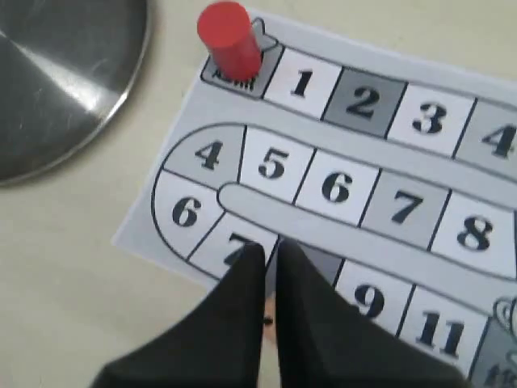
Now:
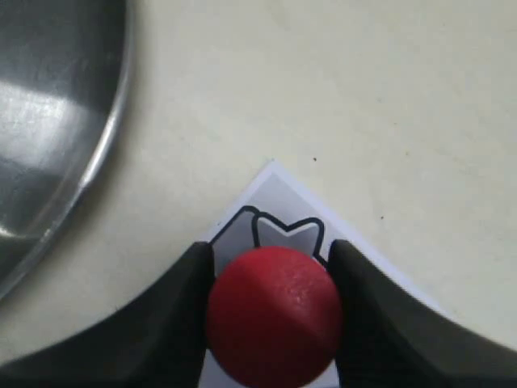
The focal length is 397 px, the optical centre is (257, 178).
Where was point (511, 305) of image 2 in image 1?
[371, 13]
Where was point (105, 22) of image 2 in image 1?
out of view
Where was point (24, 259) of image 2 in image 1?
[133, 71]
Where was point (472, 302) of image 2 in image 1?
[349, 20]
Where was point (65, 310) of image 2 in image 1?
[158, 95]
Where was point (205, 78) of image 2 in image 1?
out of view
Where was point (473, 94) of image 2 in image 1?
out of view
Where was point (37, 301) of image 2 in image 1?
[145, 96]
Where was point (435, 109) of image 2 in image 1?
out of view
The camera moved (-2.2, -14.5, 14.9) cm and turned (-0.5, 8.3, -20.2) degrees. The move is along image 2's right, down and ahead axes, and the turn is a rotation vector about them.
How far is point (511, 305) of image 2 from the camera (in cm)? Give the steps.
Same point in image 1: (371, 13)
Lens distortion: small
Corrected for the turn = (371, 13) rotated by (0.5, -8.3, 20.2) degrees = (360, 54)
Shift in y = 54 - 305 = -251 px
Pixels from centre = 54 - 178 = -124 px
Depth = (focal length * move down - pixels from centre * move ahead) / shift = (397 * (-14.5) - (-124) * 14.9) / (-251) = (-5756.5 - (-1847.6)) / (-251) = -3908.9 / (-251) = 15.6 cm
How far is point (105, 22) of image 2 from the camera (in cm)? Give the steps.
Same point in image 1: out of view, so can't triangulate
Depth by eye: about 15.7 cm
